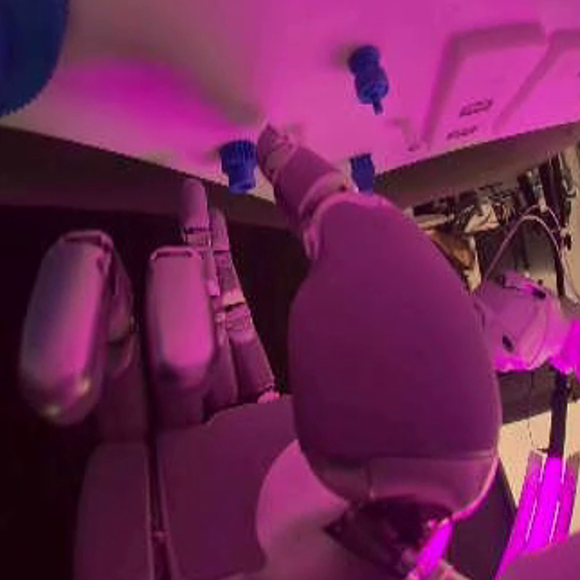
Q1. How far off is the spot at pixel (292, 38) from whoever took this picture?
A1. That's 2.6 in.

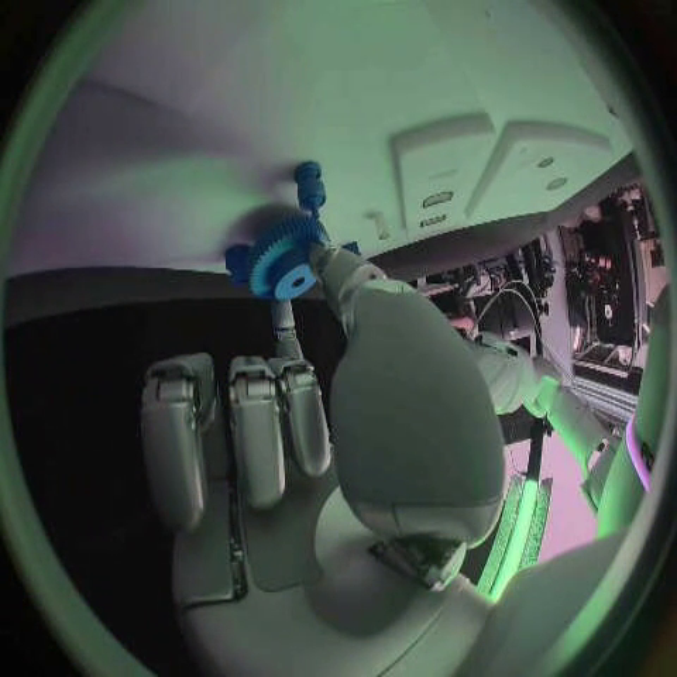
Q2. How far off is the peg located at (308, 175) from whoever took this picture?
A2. That's 2.9 in.

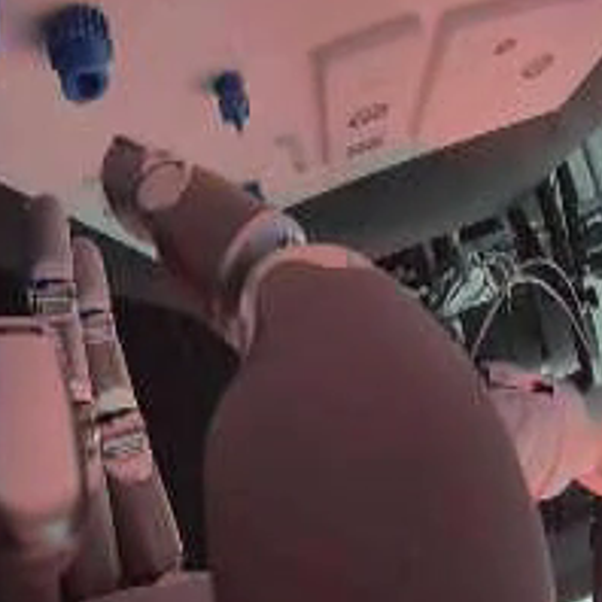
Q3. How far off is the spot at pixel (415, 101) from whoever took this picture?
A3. That's 9.2 in.

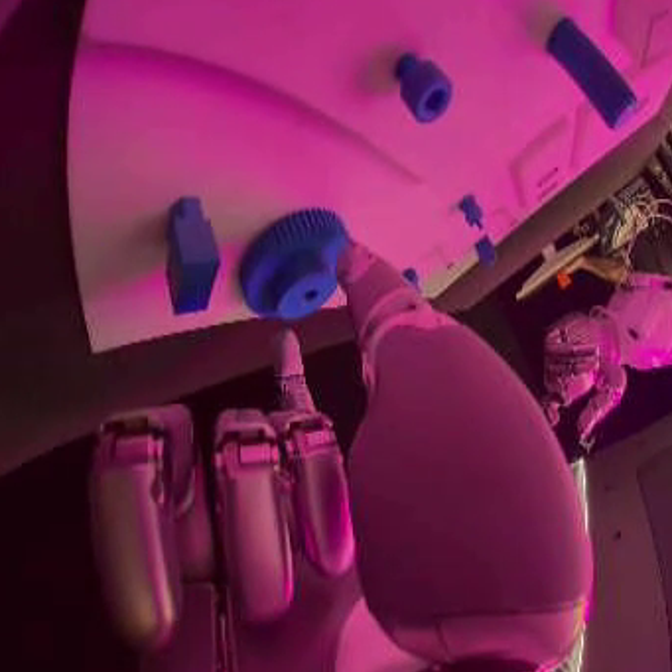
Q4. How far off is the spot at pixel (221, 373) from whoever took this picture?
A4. That's 8.8 in.

